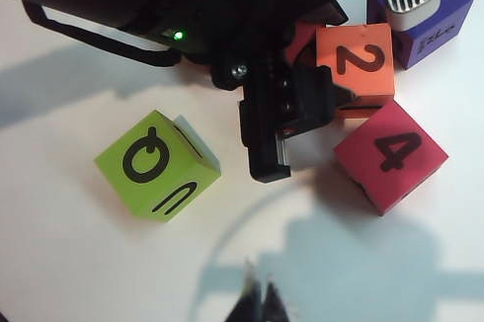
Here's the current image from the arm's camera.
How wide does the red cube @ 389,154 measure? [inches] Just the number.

2.0

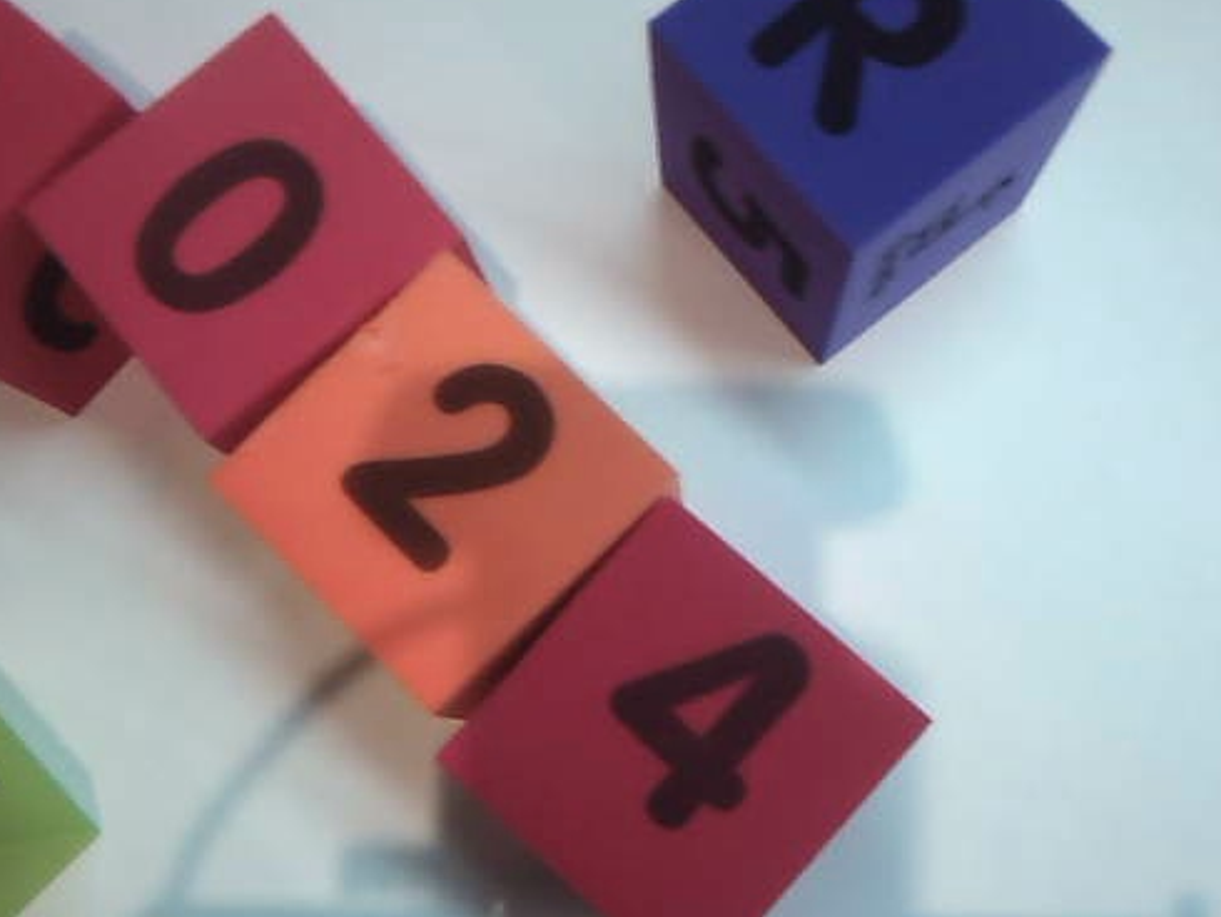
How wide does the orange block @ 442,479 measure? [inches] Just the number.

1.9

